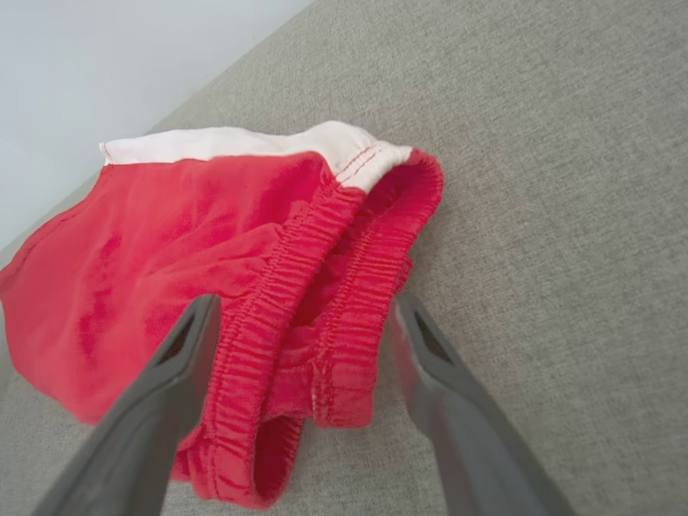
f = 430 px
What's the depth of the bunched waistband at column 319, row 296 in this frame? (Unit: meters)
I'd estimate 0.134 meters.
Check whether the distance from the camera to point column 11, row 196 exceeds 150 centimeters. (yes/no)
no
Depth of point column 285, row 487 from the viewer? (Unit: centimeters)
Somewhere near 14.4 centimeters.
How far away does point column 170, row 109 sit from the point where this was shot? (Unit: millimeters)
Depth: 523 millimeters.
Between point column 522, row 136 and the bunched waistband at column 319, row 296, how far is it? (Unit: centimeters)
Best guess: 9.0 centimeters.
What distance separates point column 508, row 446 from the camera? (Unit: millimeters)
The camera is 66 millimeters from point column 508, row 446.
